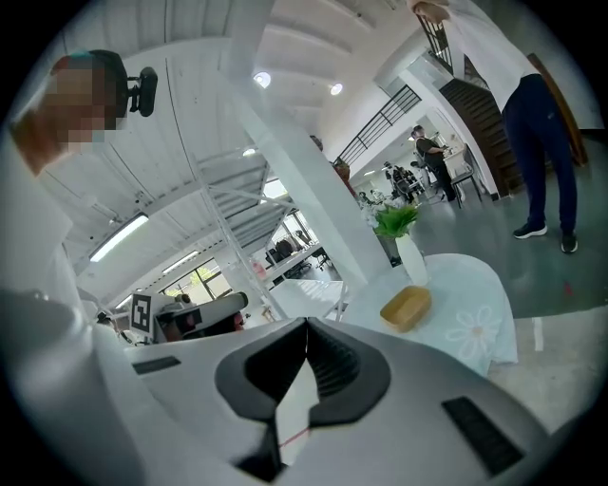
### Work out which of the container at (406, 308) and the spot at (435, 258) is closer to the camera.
container at (406, 308)

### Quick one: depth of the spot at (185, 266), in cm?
361.8

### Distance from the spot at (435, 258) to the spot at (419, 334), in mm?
397

